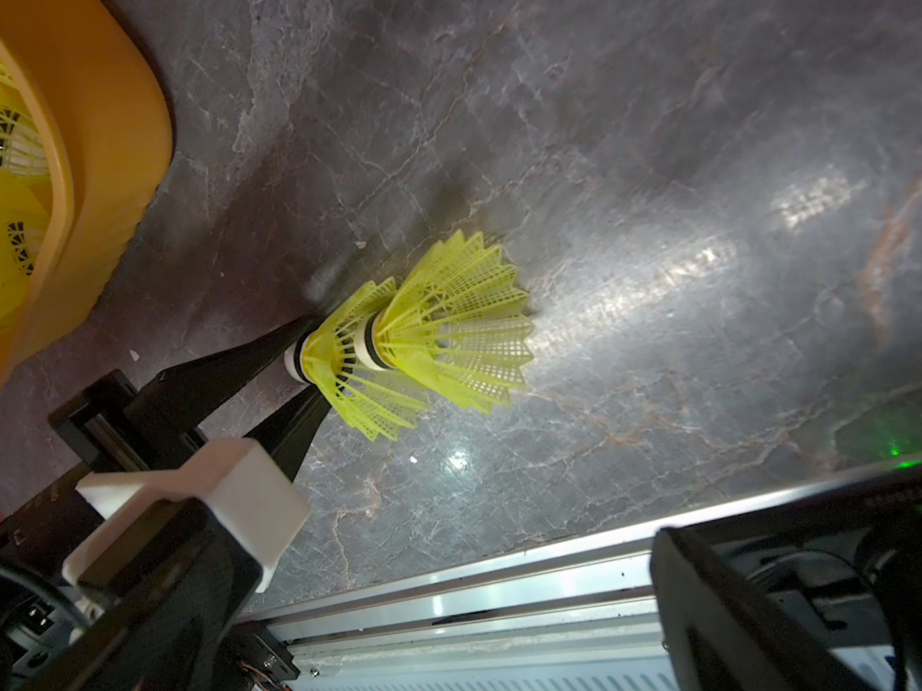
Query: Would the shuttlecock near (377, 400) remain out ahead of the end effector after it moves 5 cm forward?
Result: Yes.
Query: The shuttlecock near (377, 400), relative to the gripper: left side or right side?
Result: Left.
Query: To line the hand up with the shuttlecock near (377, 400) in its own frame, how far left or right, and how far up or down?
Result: Left 3.3 cm / down 5.7 cm.
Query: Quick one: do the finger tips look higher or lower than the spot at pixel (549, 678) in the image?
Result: Higher.
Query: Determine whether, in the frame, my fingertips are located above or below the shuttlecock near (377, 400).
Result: Below.
